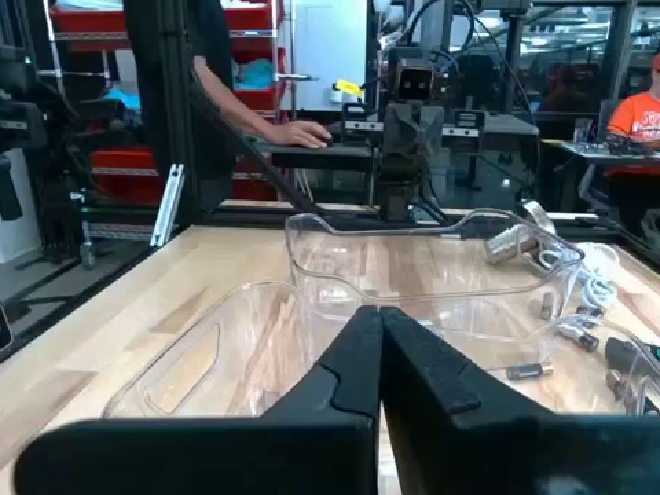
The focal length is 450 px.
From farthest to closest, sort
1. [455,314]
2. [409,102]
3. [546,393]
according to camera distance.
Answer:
[409,102], [455,314], [546,393]

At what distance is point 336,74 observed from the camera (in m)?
2.94

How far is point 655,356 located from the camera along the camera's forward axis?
381 millimetres

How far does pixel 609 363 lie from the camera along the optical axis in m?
0.40

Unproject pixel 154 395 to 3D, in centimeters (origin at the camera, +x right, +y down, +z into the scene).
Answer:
(-14.3, 12.1, 36.6)

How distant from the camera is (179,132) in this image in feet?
2.44

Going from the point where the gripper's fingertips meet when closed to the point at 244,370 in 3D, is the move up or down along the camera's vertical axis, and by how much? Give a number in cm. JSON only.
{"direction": "down", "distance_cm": 9.0}

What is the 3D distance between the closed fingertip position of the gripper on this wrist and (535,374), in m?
0.34

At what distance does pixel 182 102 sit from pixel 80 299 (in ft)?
1.19

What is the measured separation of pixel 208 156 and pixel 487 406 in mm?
818

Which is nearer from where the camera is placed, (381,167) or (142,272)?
(142,272)

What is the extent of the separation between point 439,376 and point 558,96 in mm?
3866

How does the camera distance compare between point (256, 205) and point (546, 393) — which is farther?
point (256, 205)

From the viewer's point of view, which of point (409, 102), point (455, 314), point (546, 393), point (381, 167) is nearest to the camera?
point (546, 393)

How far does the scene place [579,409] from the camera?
1.150ft

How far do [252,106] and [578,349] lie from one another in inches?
85.05

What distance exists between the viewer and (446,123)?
580 millimetres

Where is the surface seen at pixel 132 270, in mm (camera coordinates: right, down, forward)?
(-265, 30, 605)

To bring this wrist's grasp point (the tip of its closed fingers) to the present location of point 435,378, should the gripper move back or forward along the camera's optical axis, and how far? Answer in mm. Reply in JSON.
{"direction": "back", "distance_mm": 41}

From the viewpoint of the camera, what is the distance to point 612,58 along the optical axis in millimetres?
3121

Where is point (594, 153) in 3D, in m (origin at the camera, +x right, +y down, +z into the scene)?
(1.341, -0.477, 2.207)

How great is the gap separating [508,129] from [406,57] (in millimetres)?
164

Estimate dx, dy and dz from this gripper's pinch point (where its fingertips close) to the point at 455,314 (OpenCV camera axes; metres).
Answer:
(0.128, 0.056, 0.390)

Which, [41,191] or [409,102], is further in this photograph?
[41,191]

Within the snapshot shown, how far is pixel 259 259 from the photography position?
0.65 meters

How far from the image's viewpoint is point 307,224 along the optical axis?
770 mm

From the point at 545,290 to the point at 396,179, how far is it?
0.30m
